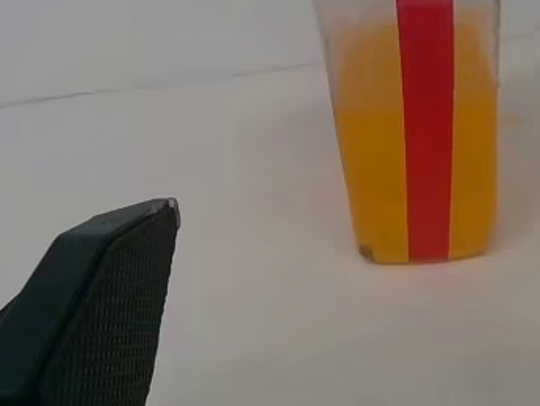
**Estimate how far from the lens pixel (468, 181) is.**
The distance between the camera and pixel (468, 181) comes out to 0.162 meters.

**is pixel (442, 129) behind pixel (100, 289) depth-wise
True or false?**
True

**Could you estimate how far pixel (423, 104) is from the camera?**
In camera coordinates, pixel (423, 104) has a depth of 0.148 meters.

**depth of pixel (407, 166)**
Along the camera's viewing axis, pixel (407, 166) is 0.159 meters out.

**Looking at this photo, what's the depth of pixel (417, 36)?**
Looking through the camera, pixel (417, 36) is about 0.138 meters away.

